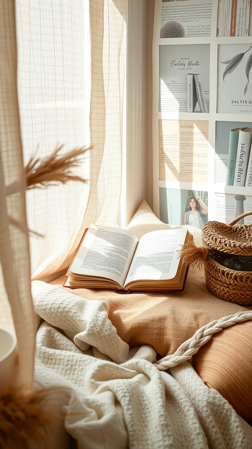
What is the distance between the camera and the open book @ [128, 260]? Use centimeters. ~158.2 centimeters.
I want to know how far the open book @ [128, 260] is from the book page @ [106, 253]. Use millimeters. ~69 millimeters.
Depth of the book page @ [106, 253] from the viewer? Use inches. ~61.0 inches.
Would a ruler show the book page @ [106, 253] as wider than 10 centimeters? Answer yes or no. Yes.
